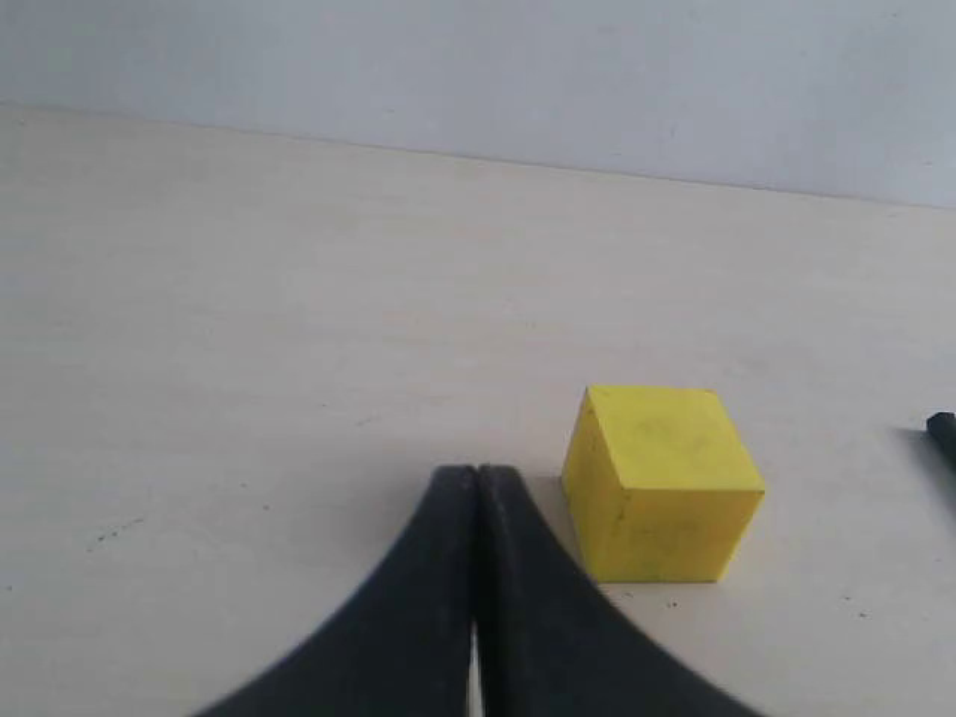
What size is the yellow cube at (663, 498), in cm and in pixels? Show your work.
Real size ≈ 8.2 cm
Opposite edges: (663, 387), (663, 583)
Apparent size = 583 − 387 = 196 px
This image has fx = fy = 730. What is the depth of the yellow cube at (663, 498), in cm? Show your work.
Depth = focal length × real size / apparent size = 730 × 8.2 / 196 = 30.5 cm
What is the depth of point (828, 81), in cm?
61.1
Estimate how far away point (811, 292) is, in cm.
52.7
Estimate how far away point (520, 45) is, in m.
0.585
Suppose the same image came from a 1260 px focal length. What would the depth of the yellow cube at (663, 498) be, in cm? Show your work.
Depth = focal length × real size / apparent size = 1260 × 8.2 / 196 = 52.7 cm
